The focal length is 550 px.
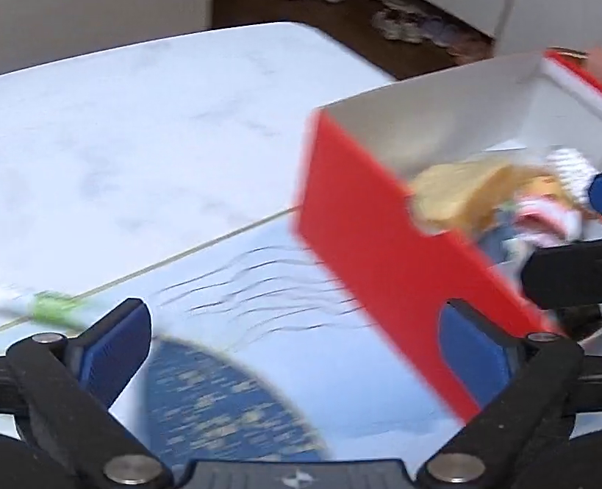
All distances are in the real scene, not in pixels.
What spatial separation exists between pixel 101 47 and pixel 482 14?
59.29 inches

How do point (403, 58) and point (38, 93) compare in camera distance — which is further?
point (403, 58)

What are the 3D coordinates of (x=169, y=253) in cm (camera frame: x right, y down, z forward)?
(-9.1, 0.7, 37.7)

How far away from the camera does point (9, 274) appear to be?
1.117ft

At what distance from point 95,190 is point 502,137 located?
1.253 ft

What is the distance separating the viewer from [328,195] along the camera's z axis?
0.34 metres

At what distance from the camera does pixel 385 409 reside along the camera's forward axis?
12.63 inches

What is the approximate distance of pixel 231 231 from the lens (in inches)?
15.71

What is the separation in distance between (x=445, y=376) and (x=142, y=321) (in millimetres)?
226

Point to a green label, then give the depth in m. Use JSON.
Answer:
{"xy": [29, 304], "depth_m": 0.310}

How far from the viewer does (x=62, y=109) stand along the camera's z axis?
1.524ft

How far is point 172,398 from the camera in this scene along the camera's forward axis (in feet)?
1.00

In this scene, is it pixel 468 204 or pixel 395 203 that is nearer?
pixel 395 203

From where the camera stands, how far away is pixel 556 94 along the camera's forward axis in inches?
18.01

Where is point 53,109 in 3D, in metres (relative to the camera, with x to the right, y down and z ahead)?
(-0.229, -0.120, 0.462)

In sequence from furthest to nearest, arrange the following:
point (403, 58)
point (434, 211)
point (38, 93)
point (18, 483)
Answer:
1. point (403, 58)
2. point (38, 93)
3. point (434, 211)
4. point (18, 483)

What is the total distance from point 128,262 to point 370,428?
193 mm

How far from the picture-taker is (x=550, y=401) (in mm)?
78
